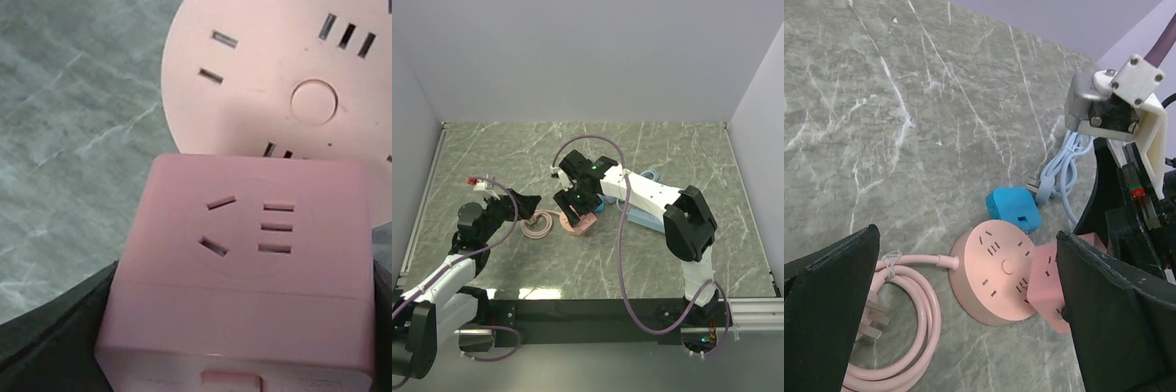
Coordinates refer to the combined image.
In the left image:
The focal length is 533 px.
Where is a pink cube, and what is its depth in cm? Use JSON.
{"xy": [234, 276], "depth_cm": 11.7}
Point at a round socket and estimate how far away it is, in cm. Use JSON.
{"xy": [322, 46], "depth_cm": 15.7}
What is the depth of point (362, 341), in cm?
10.7
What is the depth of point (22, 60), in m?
0.209
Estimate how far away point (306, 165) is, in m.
0.139
